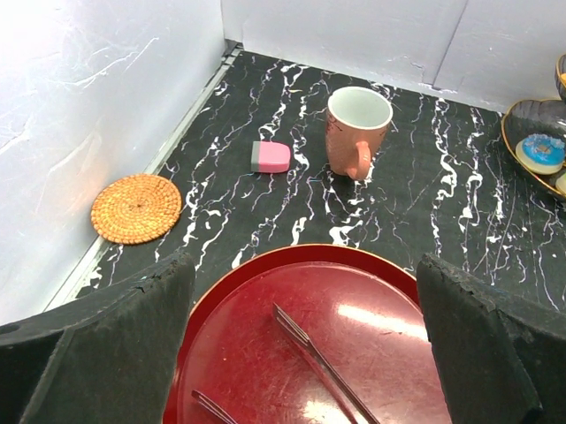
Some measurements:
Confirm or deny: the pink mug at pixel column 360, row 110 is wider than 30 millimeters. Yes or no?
Yes
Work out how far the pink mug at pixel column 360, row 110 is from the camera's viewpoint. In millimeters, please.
Approx. 486 millimeters
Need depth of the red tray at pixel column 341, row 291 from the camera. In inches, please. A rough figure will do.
Approx. 17 inches
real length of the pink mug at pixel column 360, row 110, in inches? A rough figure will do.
Approx. 5 inches
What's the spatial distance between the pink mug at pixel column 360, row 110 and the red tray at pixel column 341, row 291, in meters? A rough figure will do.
Approx. 0.23 meters
